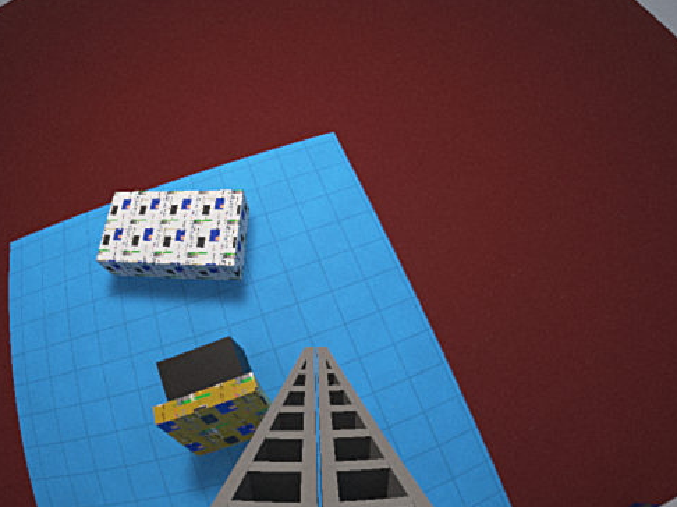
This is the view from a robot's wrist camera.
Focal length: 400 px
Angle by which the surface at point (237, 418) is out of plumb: 22 deg
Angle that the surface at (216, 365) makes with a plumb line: 90 deg
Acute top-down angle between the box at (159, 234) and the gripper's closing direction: 2 deg
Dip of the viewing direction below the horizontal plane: 65 deg
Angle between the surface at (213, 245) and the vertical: 90 deg
